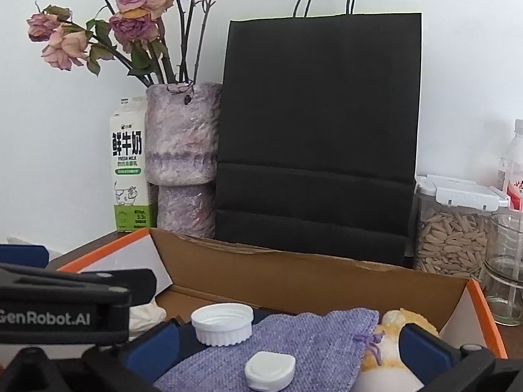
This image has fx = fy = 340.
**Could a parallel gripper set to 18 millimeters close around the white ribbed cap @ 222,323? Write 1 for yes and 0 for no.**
0

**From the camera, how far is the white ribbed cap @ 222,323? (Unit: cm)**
The white ribbed cap @ 222,323 sits about 21 centimeters away.

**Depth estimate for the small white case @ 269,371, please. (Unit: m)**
Close to 0.18 meters.

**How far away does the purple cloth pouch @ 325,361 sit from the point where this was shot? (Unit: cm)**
Somewhere near 18 centimeters.

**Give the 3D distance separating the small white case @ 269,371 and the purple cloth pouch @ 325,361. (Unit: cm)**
About 3 centimeters, straight-line.

